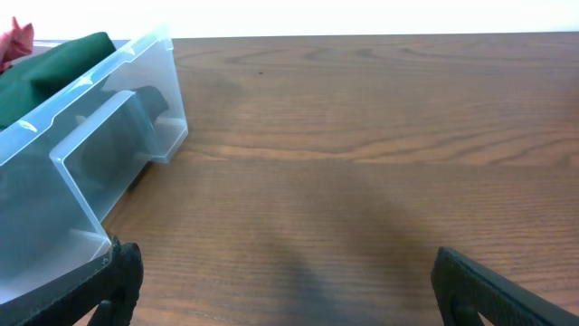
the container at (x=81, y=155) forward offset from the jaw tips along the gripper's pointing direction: 5.5 inches
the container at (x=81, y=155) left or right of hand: Left
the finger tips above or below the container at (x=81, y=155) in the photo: Below
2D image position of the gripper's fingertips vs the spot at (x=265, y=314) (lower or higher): Higher
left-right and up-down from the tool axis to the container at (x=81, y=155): 6.5 inches left; 0.8 inches down
